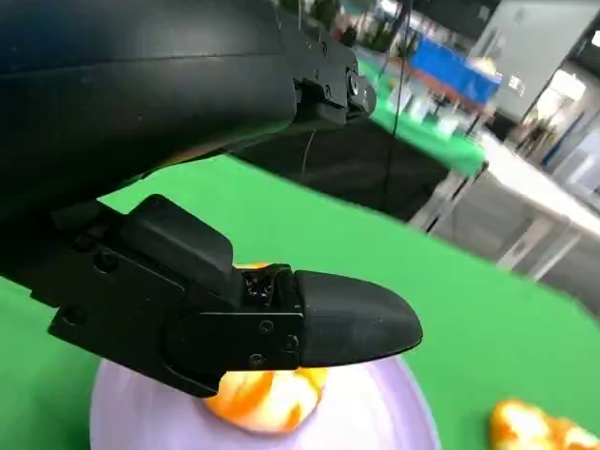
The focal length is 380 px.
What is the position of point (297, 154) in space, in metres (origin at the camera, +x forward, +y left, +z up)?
(0.969, 0.007, 0.182)

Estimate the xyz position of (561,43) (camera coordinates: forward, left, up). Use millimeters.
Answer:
(1154, -819, 572)

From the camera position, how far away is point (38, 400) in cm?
17.4

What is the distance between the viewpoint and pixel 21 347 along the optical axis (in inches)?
7.47

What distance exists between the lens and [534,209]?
1.192m

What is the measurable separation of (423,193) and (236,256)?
82.3 cm

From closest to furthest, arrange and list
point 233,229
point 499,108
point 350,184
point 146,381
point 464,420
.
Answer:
point 146,381 → point 464,420 → point 233,229 → point 350,184 → point 499,108

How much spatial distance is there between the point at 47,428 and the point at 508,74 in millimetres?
1592

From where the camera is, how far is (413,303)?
385mm

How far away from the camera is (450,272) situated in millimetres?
489

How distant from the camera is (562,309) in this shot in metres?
0.549

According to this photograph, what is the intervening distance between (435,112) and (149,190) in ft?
2.894

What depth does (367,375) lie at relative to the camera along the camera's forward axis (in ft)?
0.889

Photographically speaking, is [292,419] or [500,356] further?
[500,356]

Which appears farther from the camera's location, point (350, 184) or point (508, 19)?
point (508, 19)

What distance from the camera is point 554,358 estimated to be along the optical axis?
1.371ft

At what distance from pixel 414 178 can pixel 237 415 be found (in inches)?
36.30

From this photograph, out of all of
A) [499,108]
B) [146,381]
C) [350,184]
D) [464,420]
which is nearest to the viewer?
[146,381]

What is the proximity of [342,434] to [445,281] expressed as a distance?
11.38 inches

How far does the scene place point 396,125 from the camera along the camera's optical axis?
3.096 feet

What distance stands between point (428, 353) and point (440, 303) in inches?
3.82

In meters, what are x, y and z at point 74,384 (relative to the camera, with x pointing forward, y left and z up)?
(0.186, 0.113, -0.080)
